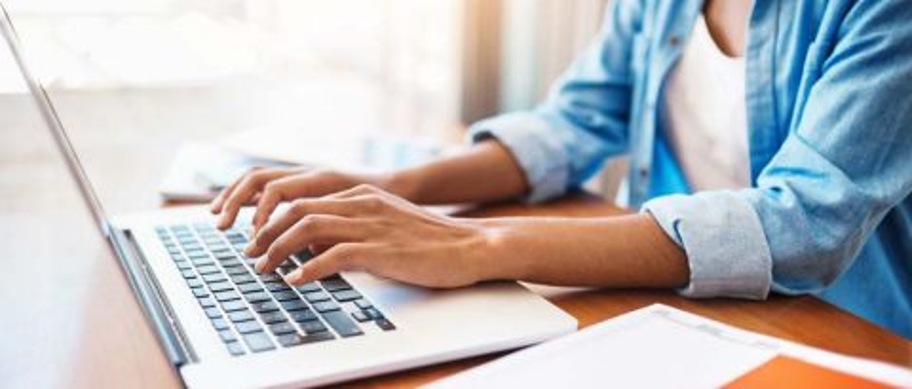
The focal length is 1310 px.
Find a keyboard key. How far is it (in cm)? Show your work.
Position in the image: (303, 338)
Edge pixels: (278, 340), (333, 336)
Span in pixels = √((333 − 278)² + (340 − 336)²) = 55 px
Real span ≈ 3.4 cm
Distance = focal length × real span ÷ span in pixels = 1310 × 3.4 ÷ 55 = 81.0 cm
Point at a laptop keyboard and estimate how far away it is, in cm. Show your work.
Position in the image: (263, 295)
Edge pixels: (156, 232), (394, 329)
Span in pixels = √((394 − 156)² + (329 − 232)²) = 257 px
Real span ≈ 17.1 cm
Distance = focal length × real span ÷ span in pixels = 1310 × 17.1 ÷ 257 = 87.2 cm
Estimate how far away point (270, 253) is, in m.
0.913
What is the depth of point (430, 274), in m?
0.902
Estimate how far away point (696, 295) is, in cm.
93.6
